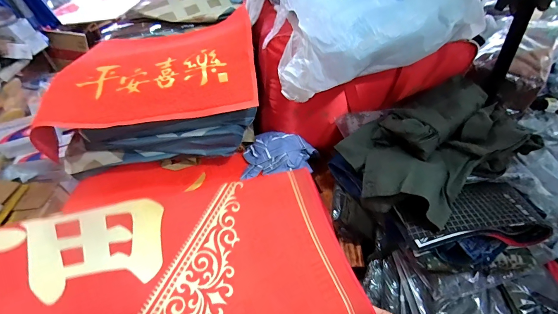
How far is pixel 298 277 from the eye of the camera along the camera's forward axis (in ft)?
1.500

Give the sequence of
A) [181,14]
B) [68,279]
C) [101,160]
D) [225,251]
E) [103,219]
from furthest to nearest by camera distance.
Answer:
1. [181,14]
2. [101,160]
3. [225,251]
4. [103,219]
5. [68,279]

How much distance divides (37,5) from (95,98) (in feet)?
5.508

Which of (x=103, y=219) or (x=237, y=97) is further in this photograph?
(x=237, y=97)

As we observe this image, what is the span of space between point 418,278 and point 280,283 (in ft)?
1.173

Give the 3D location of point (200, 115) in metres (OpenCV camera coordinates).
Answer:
(-0.212, -0.111, 0.754)

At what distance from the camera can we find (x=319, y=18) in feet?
2.019

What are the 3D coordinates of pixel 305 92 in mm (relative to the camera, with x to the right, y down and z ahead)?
(66, -164, 709)

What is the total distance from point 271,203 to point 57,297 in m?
0.319

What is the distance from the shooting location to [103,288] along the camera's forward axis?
0.350m

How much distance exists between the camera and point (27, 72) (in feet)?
6.144

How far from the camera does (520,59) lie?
0.733 m

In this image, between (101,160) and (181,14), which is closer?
(101,160)

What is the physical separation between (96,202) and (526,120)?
4.028 feet

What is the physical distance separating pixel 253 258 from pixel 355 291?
17.6 centimetres

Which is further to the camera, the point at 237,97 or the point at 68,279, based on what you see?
the point at 237,97

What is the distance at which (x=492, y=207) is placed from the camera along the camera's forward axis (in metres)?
0.561

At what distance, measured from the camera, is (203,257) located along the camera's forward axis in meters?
0.434

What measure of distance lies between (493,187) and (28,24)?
98.59 inches

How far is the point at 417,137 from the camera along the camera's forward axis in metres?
0.551

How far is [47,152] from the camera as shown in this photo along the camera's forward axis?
2.578 ft

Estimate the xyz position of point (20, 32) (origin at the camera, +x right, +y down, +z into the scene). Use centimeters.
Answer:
(-159.4, -77.1, 172.6)

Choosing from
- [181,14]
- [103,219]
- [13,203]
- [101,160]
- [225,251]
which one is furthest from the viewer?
[13,203]
